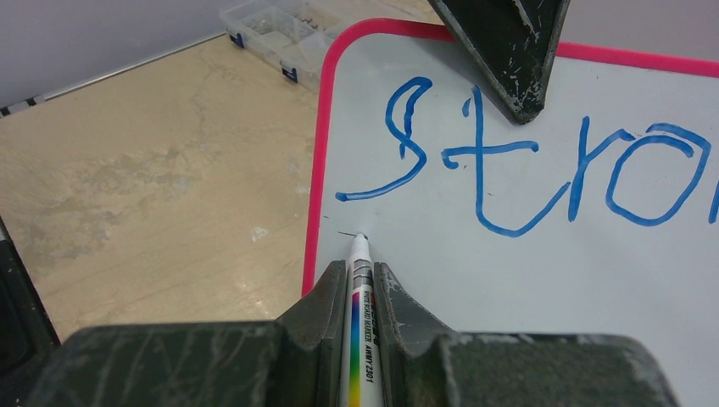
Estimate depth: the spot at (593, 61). 15.4 centimeters
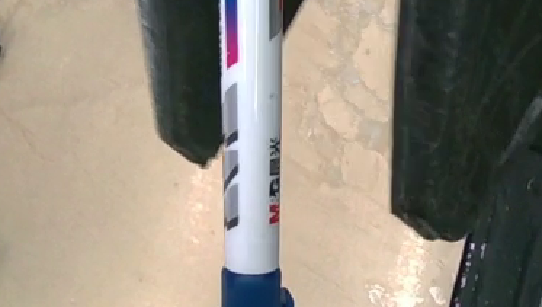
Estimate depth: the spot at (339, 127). 46.0 centimeters
